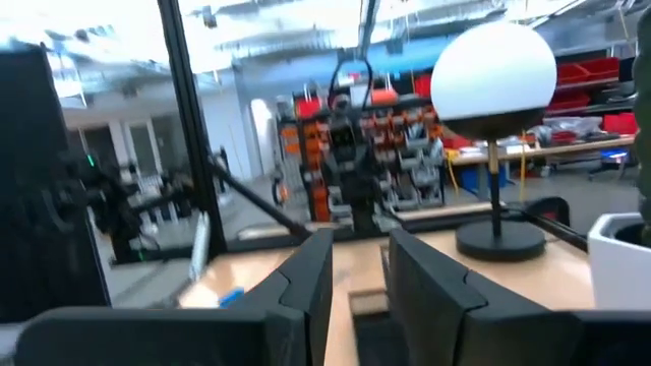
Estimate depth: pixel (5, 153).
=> 61.6 cm
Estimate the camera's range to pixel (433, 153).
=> 223.9 cm
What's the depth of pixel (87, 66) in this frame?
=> 423.9 cm
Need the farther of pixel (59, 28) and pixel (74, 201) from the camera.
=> pixel (59, 28)
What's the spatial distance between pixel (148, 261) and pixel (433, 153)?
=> 188.8 cm
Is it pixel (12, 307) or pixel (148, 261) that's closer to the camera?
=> pixel (12, 307)
